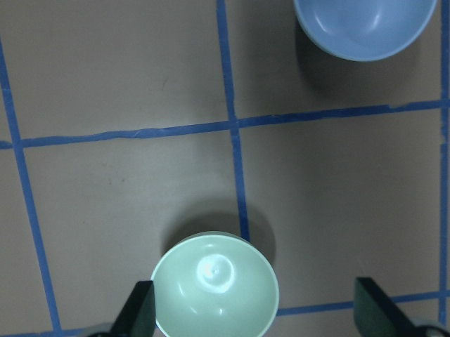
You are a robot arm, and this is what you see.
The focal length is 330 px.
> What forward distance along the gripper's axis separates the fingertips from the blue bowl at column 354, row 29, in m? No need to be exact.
About 0.20 m.
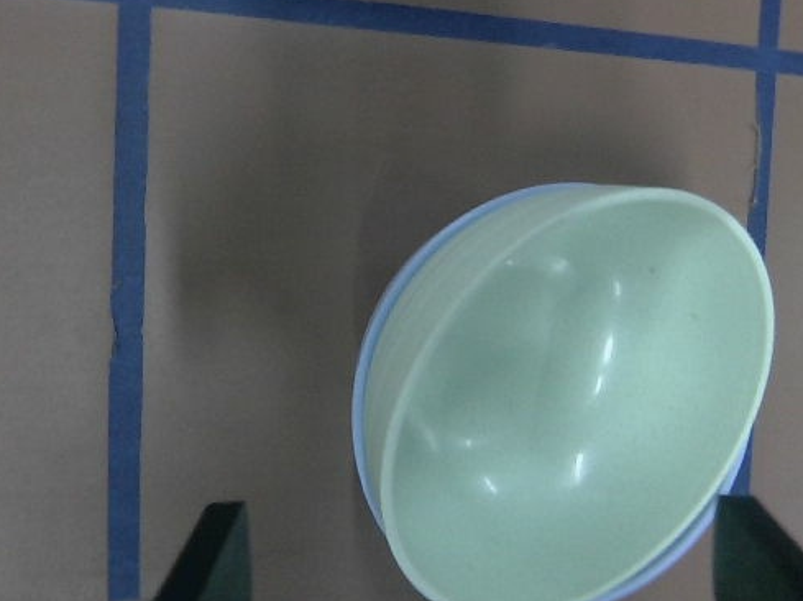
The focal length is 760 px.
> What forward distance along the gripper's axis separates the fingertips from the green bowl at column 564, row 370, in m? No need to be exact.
About 0.12 m.
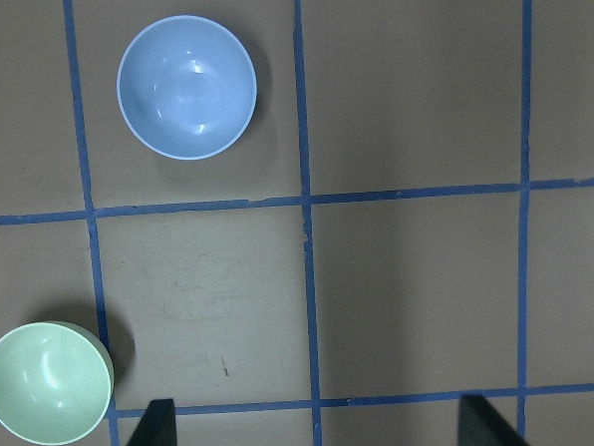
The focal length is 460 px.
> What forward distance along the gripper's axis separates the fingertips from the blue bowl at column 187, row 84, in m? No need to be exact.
About 0.35 m.
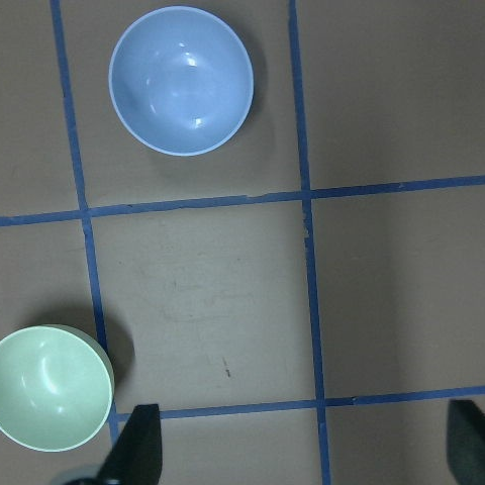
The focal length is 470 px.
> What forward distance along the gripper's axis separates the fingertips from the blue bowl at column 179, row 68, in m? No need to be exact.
About 0.34 m.
